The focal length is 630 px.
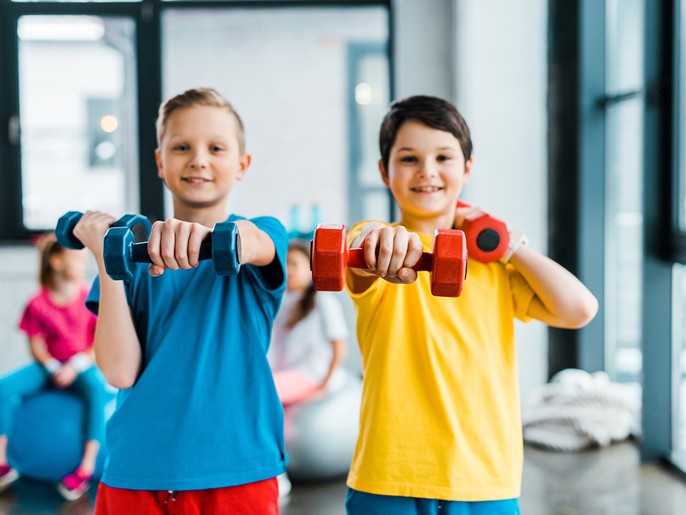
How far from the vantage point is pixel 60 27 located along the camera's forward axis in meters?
3.78

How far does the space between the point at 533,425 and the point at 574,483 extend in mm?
475

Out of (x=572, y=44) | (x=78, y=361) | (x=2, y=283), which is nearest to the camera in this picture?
(x=78, y=361)

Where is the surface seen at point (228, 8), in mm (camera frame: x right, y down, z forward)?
(-692, -1501, 3804)

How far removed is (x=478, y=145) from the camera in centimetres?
313

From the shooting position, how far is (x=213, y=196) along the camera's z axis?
3.68 feet

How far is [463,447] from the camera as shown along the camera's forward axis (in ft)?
3.53

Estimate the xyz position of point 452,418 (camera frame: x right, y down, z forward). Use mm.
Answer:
(189, 275, 1086)

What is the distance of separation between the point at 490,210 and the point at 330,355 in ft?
3.84

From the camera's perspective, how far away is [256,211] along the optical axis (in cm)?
408

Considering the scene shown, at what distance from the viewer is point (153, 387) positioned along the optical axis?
1043mm

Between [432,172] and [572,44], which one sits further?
[572,44]

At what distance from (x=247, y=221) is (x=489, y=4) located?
2.59 metres

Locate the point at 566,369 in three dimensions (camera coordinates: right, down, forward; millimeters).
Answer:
(1132, 570, 3218)

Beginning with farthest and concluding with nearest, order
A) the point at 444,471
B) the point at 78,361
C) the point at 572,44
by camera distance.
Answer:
the point at 572,44 → the point at 78,361 → the point at 444,471

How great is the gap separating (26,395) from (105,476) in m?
1.66

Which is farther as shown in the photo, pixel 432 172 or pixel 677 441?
pixel 677 441

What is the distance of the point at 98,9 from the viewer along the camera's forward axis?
3.73 meters

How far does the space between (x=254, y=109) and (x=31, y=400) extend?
7.41 feet

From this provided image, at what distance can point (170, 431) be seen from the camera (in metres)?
1.03

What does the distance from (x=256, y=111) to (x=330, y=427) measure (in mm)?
2305

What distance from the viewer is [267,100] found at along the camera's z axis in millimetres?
3983

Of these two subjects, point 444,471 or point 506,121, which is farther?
point 506,121
